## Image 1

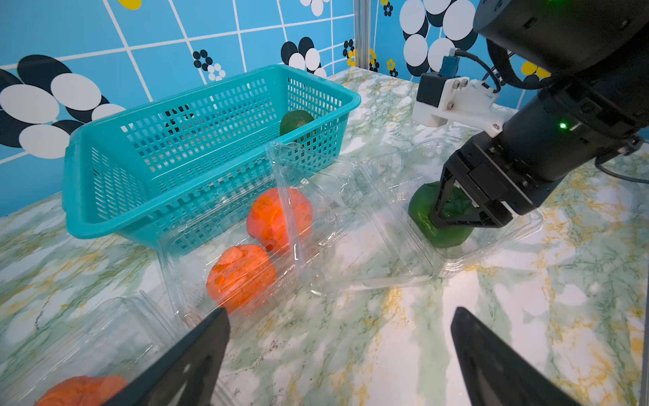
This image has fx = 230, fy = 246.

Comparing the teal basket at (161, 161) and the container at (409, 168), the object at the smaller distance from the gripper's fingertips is the container.
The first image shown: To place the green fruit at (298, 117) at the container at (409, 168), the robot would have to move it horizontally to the right in the image.
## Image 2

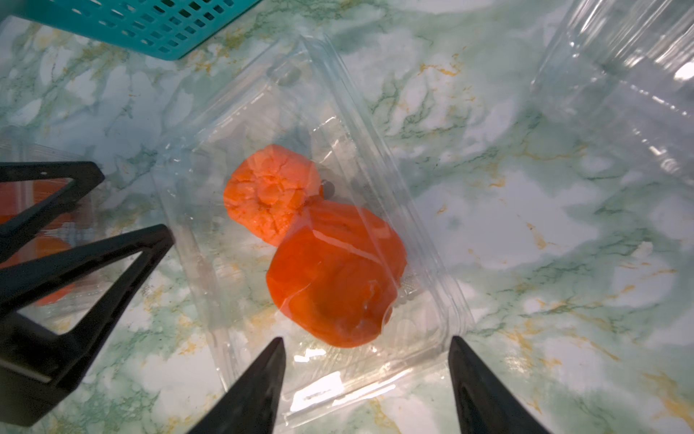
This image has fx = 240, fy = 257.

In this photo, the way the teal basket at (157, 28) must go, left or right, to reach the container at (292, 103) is right.
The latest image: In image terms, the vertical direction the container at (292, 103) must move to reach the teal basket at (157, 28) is up.
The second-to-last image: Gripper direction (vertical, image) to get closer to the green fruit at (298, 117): up.
